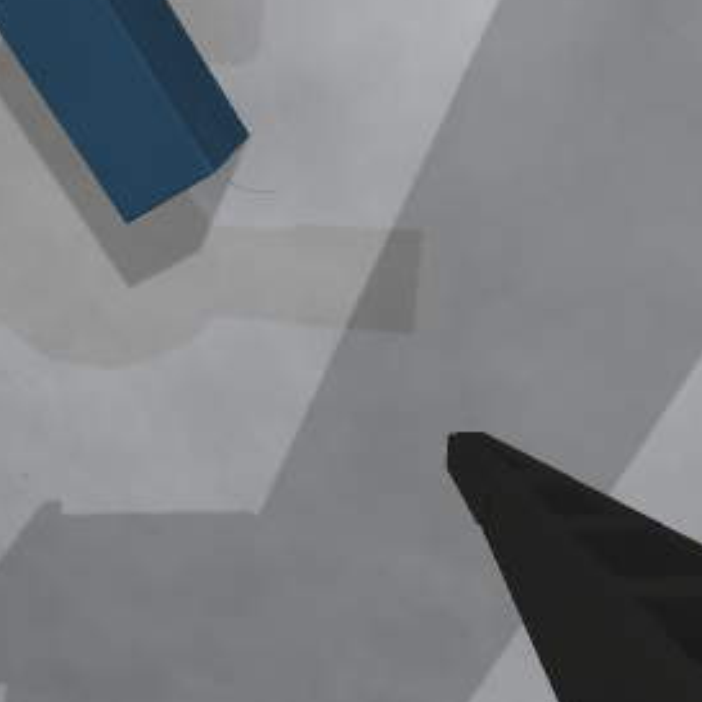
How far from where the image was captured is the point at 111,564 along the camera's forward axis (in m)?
0.274

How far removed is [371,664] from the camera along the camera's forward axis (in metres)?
0.280

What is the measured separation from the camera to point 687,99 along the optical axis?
0.608 feet

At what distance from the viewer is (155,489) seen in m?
0.256

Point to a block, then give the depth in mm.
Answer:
(101,45), 152 mm

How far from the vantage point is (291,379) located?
23.1cm

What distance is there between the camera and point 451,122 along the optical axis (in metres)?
0.192
